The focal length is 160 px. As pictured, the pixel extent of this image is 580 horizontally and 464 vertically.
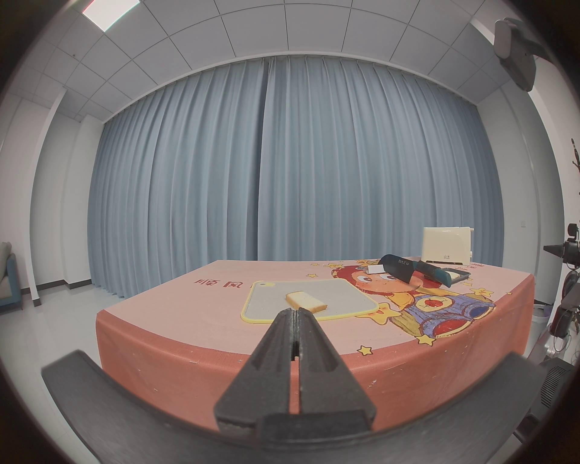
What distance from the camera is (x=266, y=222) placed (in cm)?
121.3

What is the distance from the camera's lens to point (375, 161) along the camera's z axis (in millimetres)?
1174

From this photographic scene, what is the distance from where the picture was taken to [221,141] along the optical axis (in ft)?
4.07

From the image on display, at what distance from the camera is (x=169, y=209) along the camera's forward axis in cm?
127.5

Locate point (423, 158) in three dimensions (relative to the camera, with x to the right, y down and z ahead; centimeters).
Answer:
(129.1, -71.4, 114.6)

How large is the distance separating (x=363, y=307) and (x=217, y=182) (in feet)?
4.46

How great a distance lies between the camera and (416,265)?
342mm

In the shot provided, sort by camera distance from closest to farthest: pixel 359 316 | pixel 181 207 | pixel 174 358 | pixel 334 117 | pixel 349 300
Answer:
pixel 174 358 < pixel 359 316 < pixel 349 300 < pixel 334 117 < pixel 181 207

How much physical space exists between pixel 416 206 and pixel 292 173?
1.13 m

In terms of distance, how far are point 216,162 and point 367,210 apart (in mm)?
1337

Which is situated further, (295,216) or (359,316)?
(295,216)

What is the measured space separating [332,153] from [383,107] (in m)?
0.84

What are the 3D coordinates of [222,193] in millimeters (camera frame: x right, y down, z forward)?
(-563, -323, 1238)

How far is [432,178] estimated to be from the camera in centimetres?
114.5

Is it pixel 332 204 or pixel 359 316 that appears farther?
pixel 332 204

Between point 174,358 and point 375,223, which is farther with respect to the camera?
point 375,223

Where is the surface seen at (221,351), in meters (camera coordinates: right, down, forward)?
(-0.087, 0.152, 0.163)

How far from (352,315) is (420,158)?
1681 mm

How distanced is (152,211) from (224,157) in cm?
93.4

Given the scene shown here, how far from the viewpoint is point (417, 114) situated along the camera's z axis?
44.74 inches

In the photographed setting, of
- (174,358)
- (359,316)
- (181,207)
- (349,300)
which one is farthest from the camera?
(181,207)

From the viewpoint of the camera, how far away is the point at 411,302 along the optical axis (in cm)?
25.9

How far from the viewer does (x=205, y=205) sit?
1.24 m
